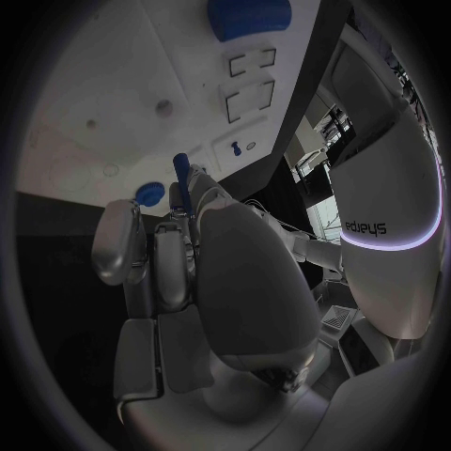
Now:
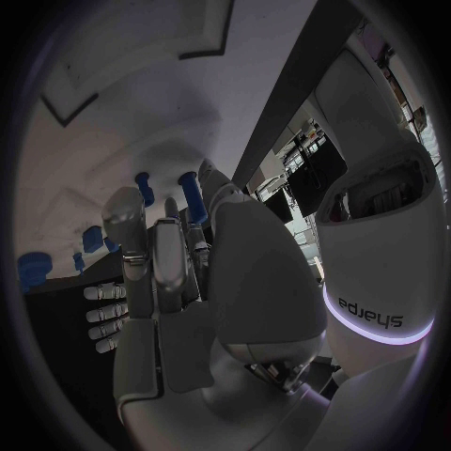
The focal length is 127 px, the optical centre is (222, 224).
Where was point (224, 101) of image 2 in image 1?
[268, 112]
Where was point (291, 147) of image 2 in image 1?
[328, 121]
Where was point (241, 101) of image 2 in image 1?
[275, 109]
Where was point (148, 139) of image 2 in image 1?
[241, 128]
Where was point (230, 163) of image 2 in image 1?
[272, 138]
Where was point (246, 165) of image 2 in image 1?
[282, 139]
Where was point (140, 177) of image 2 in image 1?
[234, 143]
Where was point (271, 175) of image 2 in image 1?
[311, 149]
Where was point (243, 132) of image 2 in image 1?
[278, 121]
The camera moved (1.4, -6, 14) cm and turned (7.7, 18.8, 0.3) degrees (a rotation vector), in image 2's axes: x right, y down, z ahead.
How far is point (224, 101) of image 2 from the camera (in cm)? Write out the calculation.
Match in image 1: (268, 112)
Lens distortion: too large to triangulate
Depth ≈ 7.7 cm
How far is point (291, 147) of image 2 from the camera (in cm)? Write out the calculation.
Match in image 1: (328, 121)
Lens distortion: too large to triangulate
Depth ≈ 94.6 cm
